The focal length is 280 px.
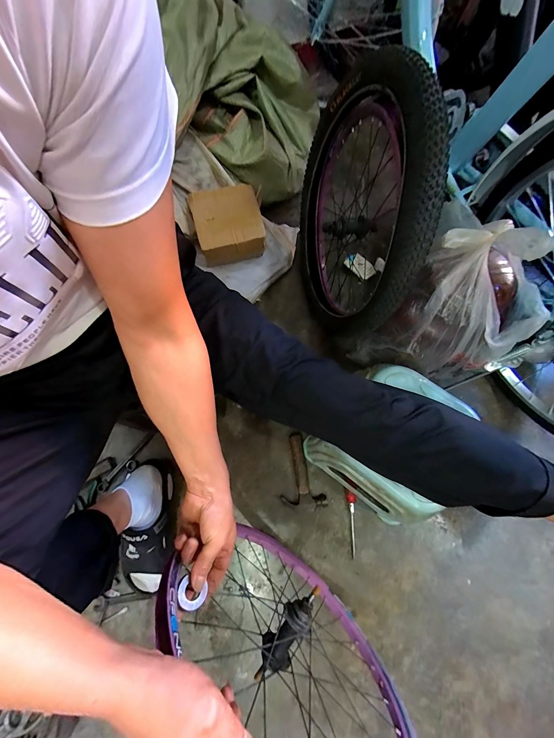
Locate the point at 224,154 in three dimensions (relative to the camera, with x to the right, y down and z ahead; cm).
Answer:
(-14.5, -58.7, 75.4)

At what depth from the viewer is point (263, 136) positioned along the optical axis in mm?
730

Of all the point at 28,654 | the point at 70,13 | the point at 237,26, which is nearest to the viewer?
the point at 70,13

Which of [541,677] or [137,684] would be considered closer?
[137,684]

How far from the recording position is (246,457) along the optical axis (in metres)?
0.705

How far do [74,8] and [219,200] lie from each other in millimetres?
648

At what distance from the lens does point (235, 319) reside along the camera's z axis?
37.4 cm

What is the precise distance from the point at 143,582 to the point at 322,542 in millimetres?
394

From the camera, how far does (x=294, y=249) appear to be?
848mm

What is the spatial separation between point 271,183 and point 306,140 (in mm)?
169

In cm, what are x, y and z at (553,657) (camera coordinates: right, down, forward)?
(55.4, 57.8, 55.2)

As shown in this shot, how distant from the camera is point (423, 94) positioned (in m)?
0.370

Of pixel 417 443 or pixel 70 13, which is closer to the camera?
pixel 70 13

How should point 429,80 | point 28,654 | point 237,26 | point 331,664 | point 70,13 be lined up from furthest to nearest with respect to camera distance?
point 237,26
point 331,664
point 429,80
point 28,654
point 70,13

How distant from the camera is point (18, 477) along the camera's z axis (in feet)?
1.031

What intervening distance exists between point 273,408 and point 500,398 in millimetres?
639

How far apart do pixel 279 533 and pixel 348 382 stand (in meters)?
0.451

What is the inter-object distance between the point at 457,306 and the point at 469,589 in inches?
23.79

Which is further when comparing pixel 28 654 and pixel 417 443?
pixel 417 443

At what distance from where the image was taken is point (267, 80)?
76.3cm

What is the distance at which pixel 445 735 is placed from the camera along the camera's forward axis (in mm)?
521

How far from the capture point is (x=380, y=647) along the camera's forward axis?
1.863 ft

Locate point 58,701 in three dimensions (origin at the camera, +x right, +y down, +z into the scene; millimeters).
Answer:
(-167, 255, 211)
